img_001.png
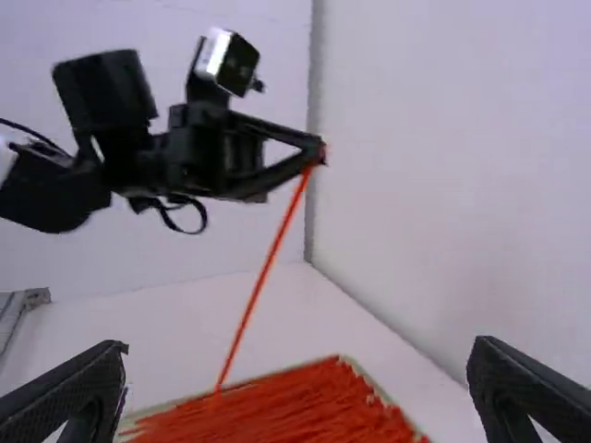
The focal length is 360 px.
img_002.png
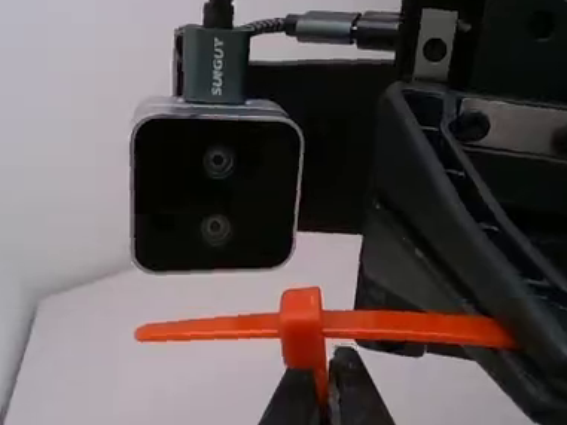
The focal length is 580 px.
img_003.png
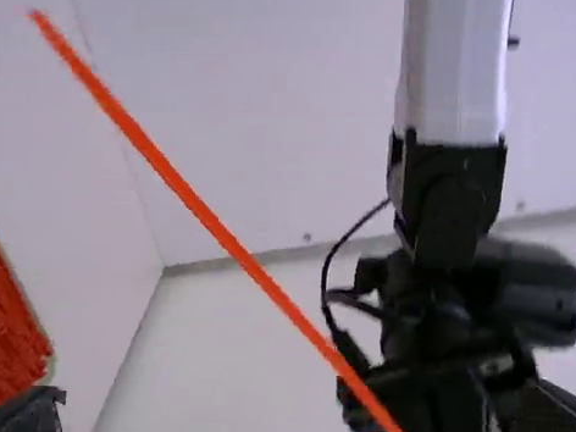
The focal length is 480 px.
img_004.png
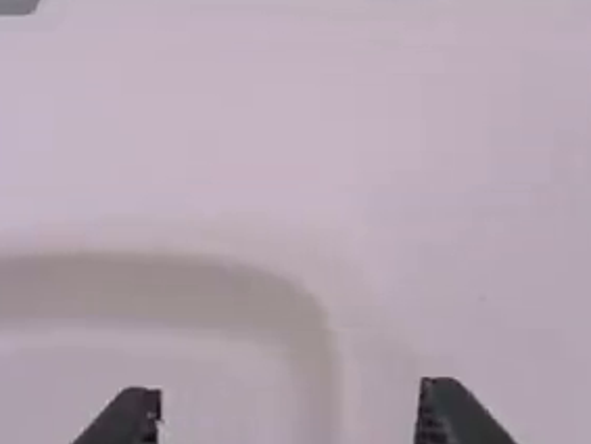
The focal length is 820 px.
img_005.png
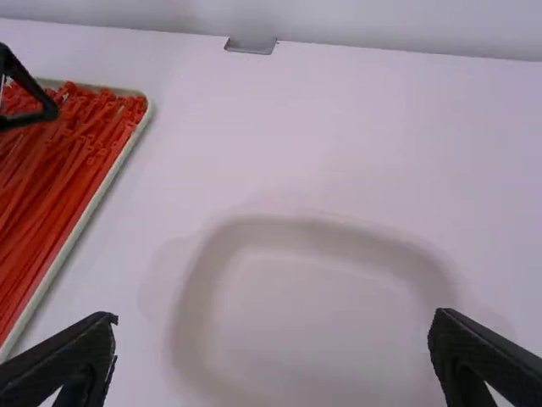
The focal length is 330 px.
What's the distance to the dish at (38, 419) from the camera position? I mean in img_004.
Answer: 32 centimetres
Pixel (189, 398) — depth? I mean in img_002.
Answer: 67 centimetres
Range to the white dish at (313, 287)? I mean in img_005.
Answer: 26 centimetres
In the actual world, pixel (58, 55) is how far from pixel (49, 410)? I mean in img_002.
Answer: 45 centimetres
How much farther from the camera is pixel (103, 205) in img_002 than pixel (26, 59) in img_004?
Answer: 41 centimetres
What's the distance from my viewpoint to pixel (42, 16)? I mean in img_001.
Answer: 62 centimetres
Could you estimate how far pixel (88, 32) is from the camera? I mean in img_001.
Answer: 66 centimetres
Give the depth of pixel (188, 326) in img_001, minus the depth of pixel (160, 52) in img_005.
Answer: 27 centimetres
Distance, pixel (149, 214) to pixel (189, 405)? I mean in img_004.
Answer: 11 centimetres
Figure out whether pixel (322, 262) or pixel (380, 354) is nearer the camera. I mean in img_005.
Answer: pixel (380, 354)
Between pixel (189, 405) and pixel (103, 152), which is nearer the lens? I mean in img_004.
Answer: pixel (189, 405)
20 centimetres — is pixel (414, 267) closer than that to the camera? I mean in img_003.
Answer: no
